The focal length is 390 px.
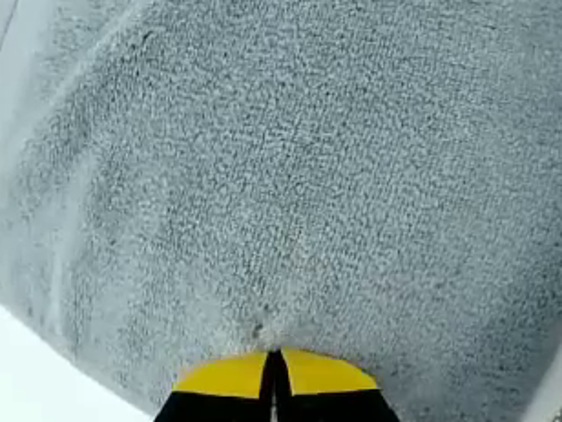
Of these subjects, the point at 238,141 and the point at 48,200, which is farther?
the point at 48,200

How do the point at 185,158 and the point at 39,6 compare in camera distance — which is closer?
the point at 185,158

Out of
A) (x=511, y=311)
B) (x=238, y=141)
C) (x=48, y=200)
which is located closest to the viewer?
(x=511, y=311)

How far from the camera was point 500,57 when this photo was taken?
0.100 m

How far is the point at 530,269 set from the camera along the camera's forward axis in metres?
0.099

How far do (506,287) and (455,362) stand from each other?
28 millimetres

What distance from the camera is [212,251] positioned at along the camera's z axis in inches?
5.15

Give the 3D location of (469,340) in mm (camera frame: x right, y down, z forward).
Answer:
(58, 42, 106)

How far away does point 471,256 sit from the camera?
0.105 meters

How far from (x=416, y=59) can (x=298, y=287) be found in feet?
0.267

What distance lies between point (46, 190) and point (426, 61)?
0.167m

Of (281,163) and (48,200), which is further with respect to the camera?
(48,200)

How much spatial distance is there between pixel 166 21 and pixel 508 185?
0.447ft

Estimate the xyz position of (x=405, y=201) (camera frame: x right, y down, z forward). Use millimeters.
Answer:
(37, -2, 111)

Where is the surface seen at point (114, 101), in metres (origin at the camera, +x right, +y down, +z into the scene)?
(-0.068, -0.043, 0.143)

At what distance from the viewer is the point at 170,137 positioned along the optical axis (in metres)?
0.134

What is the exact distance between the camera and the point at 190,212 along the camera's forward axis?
13.3 centimetres

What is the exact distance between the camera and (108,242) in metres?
0.145

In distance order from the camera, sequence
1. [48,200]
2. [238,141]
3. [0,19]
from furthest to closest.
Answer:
[0,19] > [48,200] > [238,141]

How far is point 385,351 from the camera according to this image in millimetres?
114

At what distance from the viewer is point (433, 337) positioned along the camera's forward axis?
0.109 meters

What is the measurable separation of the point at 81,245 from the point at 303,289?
0.097 metres

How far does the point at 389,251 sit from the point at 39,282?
161 mm
